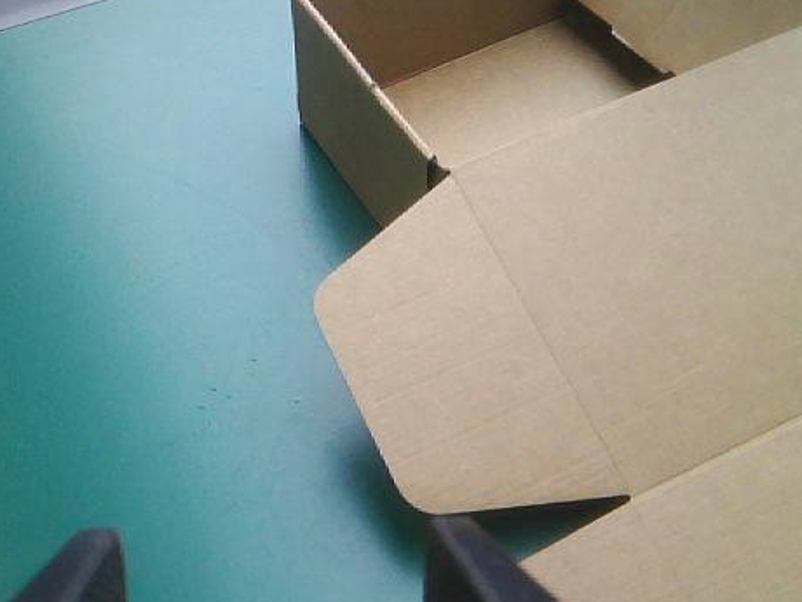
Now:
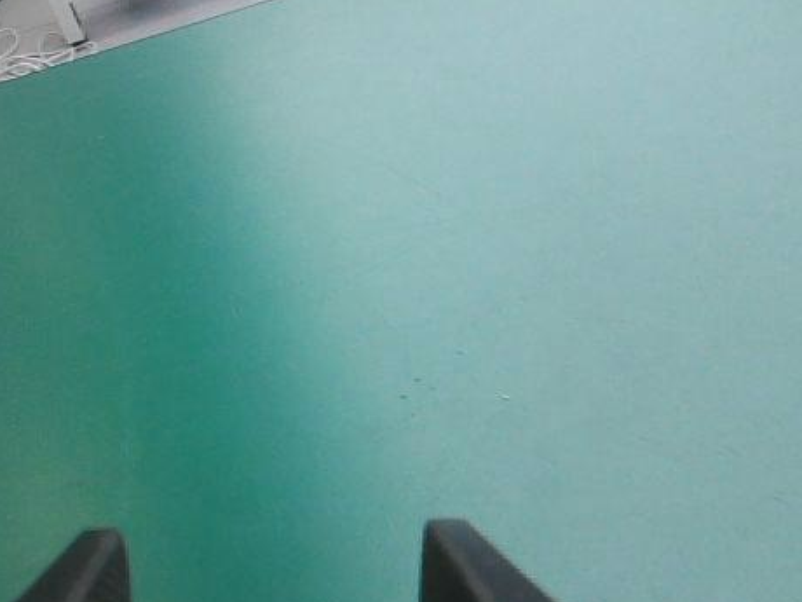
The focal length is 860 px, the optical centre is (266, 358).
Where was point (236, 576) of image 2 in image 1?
out of view
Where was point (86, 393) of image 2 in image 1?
out of view
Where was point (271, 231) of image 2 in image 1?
[64, 247]
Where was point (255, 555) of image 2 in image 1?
hidden
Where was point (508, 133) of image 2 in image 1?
[292, 146]
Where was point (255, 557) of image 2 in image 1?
hidden
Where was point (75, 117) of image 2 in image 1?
out of view
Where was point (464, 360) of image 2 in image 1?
[258, 367]
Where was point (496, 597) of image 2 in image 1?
on the gripper
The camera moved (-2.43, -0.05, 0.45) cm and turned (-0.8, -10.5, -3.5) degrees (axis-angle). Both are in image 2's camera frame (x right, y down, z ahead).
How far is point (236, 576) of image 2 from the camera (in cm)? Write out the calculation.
Match in image 1: out of view, so can't triangulate
Depth by eye ≈ 42.5 cm
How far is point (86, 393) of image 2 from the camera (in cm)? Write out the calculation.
Match in image 1: out of view, so can't triangulate
Depth by eye ≈ 51.7 cm
